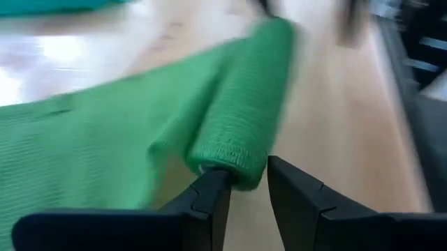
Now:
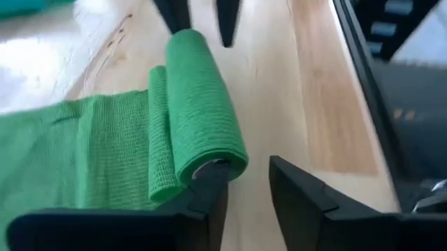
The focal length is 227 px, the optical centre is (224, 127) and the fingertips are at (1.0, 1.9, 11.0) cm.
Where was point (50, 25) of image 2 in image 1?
[98, 25]
